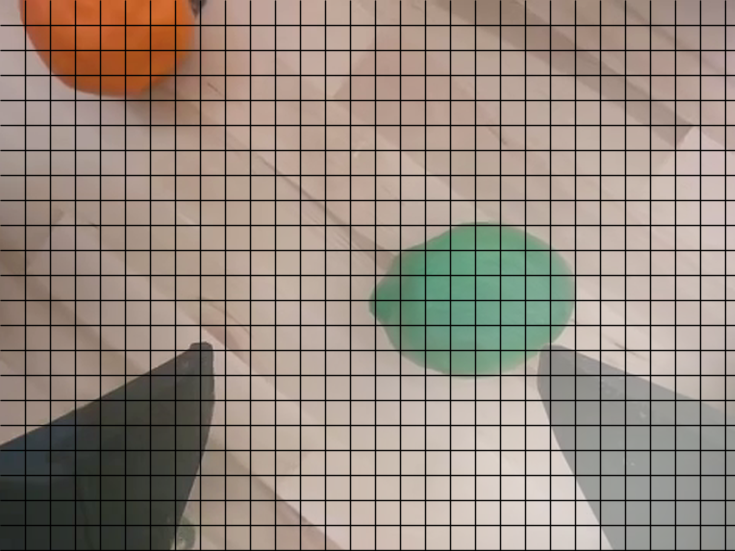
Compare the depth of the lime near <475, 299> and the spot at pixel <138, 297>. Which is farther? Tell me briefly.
That would be the spot at pixel <138, 297>.
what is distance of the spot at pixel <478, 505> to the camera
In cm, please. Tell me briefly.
I'd estimate 26.1 centimetres.
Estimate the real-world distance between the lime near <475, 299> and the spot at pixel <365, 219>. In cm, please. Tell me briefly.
Around 8.5 centimetres, point to point.
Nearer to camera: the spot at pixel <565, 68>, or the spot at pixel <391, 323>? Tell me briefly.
the spot at pixel <391, 323>
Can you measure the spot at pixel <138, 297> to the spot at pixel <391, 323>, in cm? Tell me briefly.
I get 14.9 centimetres.
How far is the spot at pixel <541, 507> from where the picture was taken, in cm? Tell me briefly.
It's 25.9 centimetres away.
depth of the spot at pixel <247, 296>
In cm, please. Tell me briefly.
I'd say 26.6 centimetres.
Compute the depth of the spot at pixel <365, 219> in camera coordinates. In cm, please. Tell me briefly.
It's 26.1 centimetres away.
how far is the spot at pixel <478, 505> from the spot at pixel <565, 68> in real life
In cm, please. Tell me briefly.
Somewhere around 22.8 centimetres.
